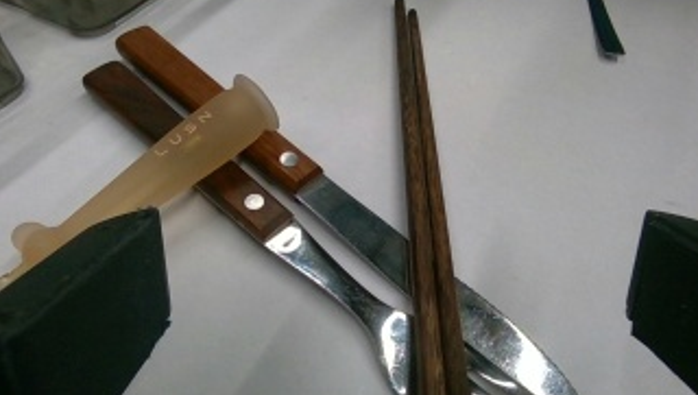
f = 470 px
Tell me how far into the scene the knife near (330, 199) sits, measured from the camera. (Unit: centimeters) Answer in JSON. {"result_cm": 15.1}
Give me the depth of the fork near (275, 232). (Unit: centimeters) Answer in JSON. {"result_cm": 14.1}
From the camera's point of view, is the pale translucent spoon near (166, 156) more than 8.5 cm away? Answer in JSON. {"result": true}
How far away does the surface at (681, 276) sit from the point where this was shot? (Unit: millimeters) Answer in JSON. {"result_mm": 70}
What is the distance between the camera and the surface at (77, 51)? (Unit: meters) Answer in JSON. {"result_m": 0.193}
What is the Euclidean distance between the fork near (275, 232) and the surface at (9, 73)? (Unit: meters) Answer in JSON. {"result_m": 0.118}
